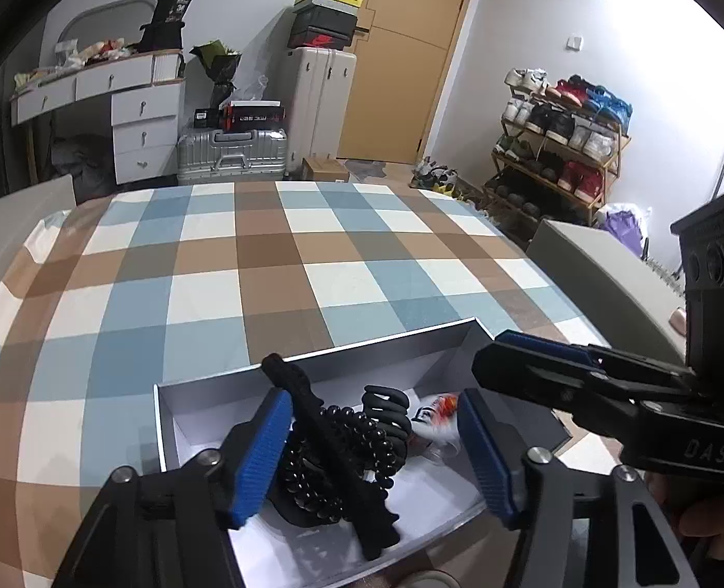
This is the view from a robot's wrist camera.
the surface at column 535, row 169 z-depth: 1317 mm
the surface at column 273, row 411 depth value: 92 mm
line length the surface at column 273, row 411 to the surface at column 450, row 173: 2107 mm
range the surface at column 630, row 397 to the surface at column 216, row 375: 157 mm
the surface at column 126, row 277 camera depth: 241 mm
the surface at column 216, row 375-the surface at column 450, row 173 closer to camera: The surface at column 216, row 375
